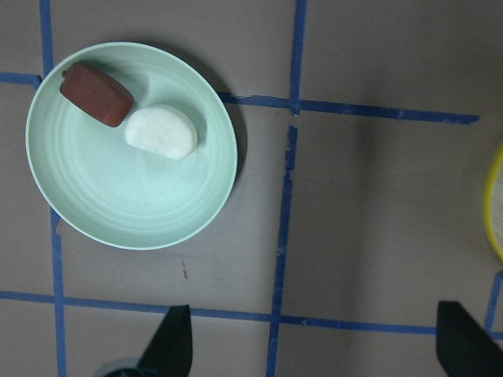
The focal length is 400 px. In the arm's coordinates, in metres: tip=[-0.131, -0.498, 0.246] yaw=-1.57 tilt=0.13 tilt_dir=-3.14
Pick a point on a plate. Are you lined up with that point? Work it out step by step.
Plate: at (127, 197)
Where the gripper would land: (291, 168)
Gap right in the image ≈ -0.169 m
Gap up in the image ≈ -0.028 m
Image right, in the arm's axes = (cos(yaw), sin(yaw)) = (cos(-1.57), sin(-1.57)) = (0.001, -1.000)
Image up, in the arm's axes = (-sin(yaw), cos(yaw)) = (1.000, 0.001)
Move = gap right × image right + gap up × image up = -0.169 × (0.001, -1.000) + (-0.028) × (1.000, 0.001) = (-0.028, 0.169) m
New position = tip + move = (-0.131, -0.498) + (-0.028, 0.169) = (-0.159, -0.329) m
Distance to move = √((-0.028)² + 0.169²) = 0.171 m
Lined up (within 0.02 m)? 0.171 ≥ 0.02, so no
